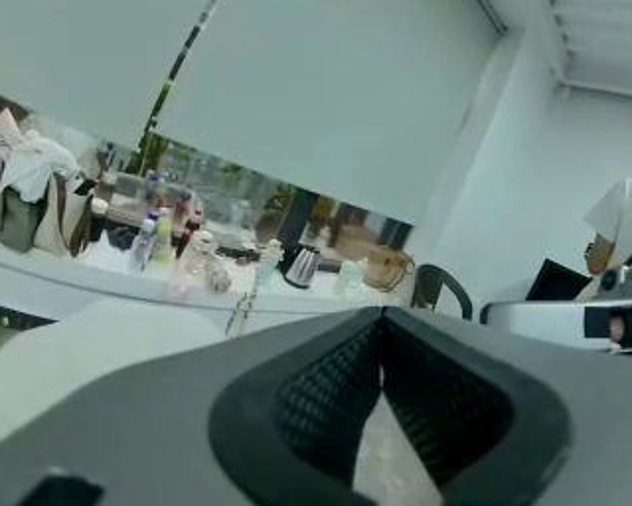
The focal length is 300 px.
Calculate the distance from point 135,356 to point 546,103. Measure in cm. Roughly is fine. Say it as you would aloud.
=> Three hundred thirty-nine centimetres
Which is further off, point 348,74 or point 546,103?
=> Point 546,103
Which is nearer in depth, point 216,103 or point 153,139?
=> Point 216,103
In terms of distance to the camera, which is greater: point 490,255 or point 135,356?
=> Point 490,255
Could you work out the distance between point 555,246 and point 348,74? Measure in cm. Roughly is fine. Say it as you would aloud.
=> Two hundred thirty-seven centimetres
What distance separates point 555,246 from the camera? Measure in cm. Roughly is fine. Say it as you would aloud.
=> Two hundred nineteen centimetres
